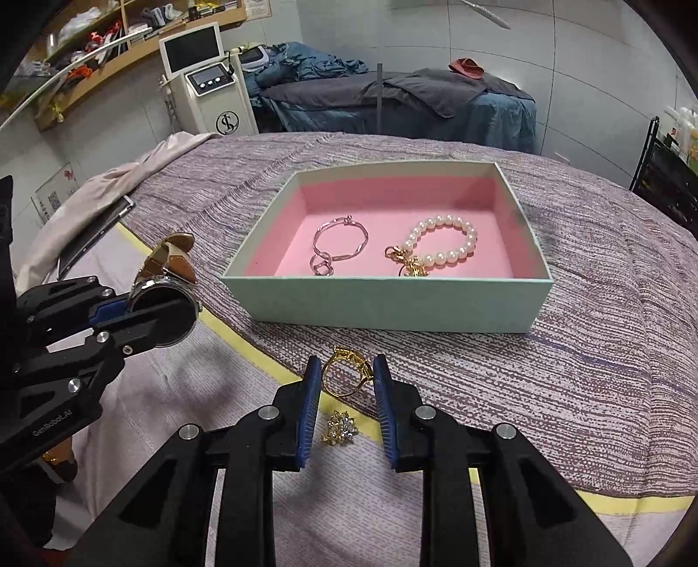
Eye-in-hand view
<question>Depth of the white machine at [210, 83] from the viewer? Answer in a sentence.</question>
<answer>It's 89.3 centimetres away.</answer>
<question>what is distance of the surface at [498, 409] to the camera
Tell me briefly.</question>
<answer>12.0 centimetres, roughly.</answer>
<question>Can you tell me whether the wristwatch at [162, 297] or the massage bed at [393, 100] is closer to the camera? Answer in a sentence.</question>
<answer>It looks like the wristwatch is nearer.</answer>
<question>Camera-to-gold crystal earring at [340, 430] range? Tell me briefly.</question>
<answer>About 12.7 centimetres from the camera.</answer>
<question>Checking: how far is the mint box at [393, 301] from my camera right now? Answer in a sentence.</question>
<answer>It's about 14.4 centimetres away.</answer>
